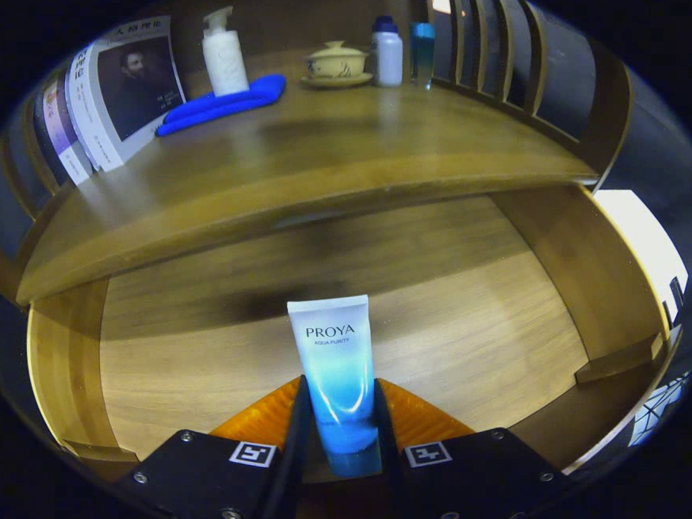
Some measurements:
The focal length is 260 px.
straight-line distance the saucer at pixel <337, 82> to the surface at <542, 328> ... 34.6 cm
straight-line distance the white-to-blue cosmetic tube at pixel <334, 369> to the open wooden drawer at pixel <460, 326> ... 11.1 cm
straight-line distance the folded blue cloth at pixel <226, 104> to the surface at <149, 381> ... 30.6 cm
straight-line distance the surface at <363, 396> to the surface at <214, 444> ... 8.3 cm
straight-line distance the surface at <343, 150> to the surface at <407, 233> ... 12.8 cm
the folded blue cloth at pixel <226, 104>/the saucer at pixel <337, 82> farther from lens ... the saucer
